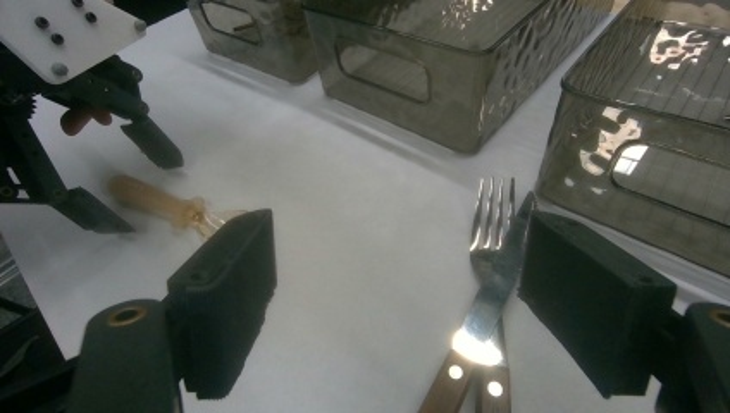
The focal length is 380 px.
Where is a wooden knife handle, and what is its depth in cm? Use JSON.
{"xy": [450, 386], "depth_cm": 15.7}
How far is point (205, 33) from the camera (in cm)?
38.5
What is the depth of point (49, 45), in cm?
17.4
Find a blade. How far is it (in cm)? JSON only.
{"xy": [476, 346], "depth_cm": 16.8}
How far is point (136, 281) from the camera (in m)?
0.23
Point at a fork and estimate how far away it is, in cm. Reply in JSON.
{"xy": [488, 236], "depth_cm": 21.5}
